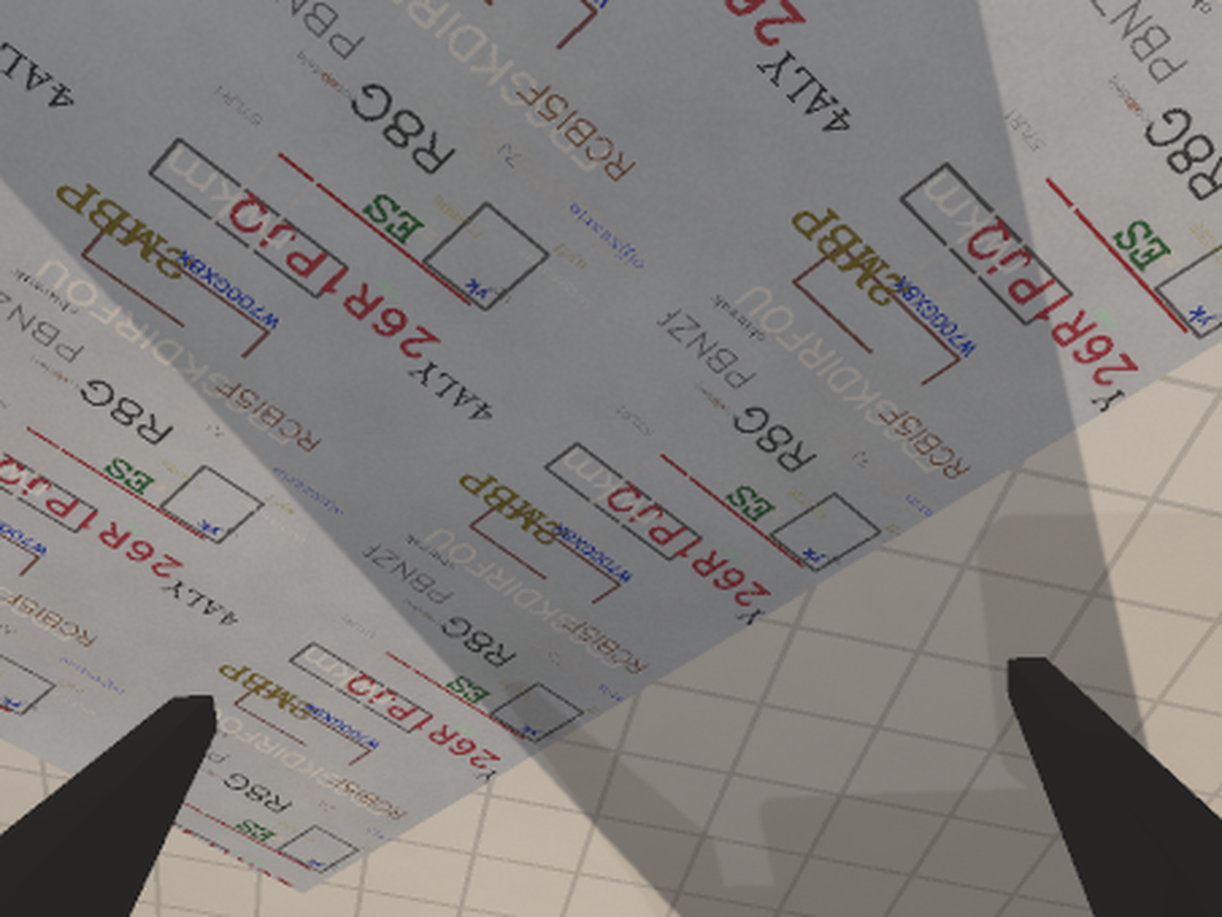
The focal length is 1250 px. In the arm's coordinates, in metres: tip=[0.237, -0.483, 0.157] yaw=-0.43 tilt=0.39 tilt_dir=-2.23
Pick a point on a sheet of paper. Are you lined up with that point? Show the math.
Sheet of paper: at (452, 166)
Where the gripper would land: (652, 397)
Gap right in the picture ≈ -0.025 m
Gap up in the picture ≈ 0.041 m
Picture right, in the arm's axes = (cos(yaw), sin(yaw)) = (cos(-0.43), sin(-0.43)) = (0.909, -0.417)
Picture up, in the arm's axes = (-sin(yaw), cos(yaw)) = (0.417, 0.909)
Move = gap right · picture right + gap up · picture up = -0.025 · (0.909, -0.417) + 0.041 · (0.417, 0.909) = (-0.006, 0.048) m
Goal = tip + move = (0.237, -0.483) + (-0.006, 0.048) = (0.231, -0.435) m
Length of the move = √((-0.006)² + 0.048²) = 0.048 m
Lined up (within 0.02 m)? 0.048 ≥ 0.02, so no
